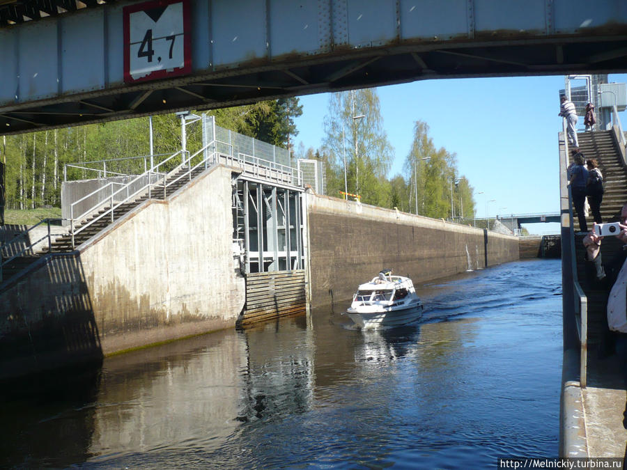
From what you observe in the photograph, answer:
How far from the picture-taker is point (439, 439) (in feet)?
31.1

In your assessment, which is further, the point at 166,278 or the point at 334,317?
the point at 334,317

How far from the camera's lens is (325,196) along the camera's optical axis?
35.0m

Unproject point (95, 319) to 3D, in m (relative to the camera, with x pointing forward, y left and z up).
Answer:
(17.14, 6.47, -2.53)

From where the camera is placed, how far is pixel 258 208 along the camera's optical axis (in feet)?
89.0

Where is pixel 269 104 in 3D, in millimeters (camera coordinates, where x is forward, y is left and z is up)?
(50000, 3774, 11290)

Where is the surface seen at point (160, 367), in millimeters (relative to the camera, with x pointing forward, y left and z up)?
(16141, 4278, -3723)

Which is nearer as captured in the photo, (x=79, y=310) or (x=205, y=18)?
(x=205, y=18)

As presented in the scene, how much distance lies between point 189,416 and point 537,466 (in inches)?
259

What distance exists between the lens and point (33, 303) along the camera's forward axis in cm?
1508

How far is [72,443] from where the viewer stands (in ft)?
32.9

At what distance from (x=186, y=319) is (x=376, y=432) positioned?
12561mm

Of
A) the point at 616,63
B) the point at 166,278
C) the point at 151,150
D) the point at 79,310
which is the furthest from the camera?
the point at 151,150

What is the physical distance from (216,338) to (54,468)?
41.8 feet

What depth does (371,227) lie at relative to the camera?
4259 cm

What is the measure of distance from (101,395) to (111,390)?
0.35m

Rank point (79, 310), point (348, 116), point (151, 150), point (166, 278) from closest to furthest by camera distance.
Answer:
1. point (79, 310)
2. point (166, 278)
3. point (151, 150)
4. point (348, 116)

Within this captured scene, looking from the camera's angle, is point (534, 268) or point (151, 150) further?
point (534, 268)

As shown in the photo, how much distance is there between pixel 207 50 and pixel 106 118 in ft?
13.5

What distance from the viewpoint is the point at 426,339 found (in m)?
21.0

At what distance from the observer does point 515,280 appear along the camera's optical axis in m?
48.2

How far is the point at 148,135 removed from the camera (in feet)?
146

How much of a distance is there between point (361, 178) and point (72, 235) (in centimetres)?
4244
